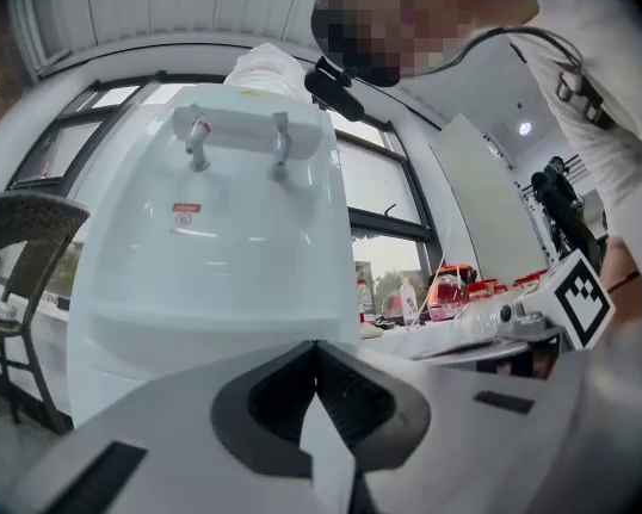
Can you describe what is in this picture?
A gripper's dark jaws point toward a glossy white water dispenser with two taps in a bright room with windows, with a chair on the left and a person with a blurred face leaning in from the upper right.

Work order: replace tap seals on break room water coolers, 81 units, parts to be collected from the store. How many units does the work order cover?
81 units

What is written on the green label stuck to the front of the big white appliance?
The label on the front of the appliance is red and white, not green, and its writing is too small to read.

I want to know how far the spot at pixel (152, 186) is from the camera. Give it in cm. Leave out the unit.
15.6

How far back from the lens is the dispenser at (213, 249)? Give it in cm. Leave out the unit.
17.0

